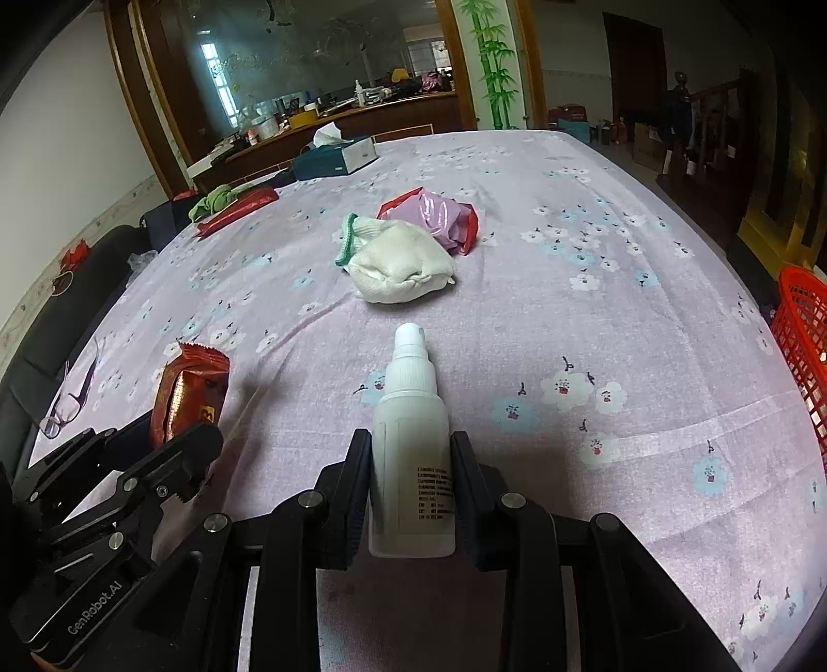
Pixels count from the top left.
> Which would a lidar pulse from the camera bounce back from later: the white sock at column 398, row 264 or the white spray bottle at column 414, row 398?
the white sock
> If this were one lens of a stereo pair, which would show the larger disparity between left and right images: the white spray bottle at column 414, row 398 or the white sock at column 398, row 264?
the white spray bottle
